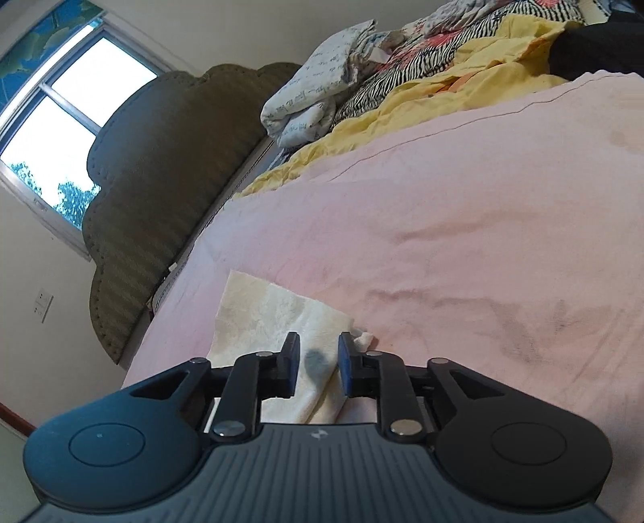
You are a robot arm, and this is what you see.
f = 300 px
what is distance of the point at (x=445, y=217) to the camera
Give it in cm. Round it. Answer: Estimated at 17cm.
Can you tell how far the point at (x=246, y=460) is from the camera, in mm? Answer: Close to 50mm.
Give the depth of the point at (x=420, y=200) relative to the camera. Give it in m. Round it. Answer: Roughly 0.20m.
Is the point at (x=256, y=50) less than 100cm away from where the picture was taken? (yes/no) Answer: no
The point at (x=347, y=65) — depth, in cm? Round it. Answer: I'd say 60cm.
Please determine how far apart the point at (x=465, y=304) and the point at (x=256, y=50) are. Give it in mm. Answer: I get 2018mm.
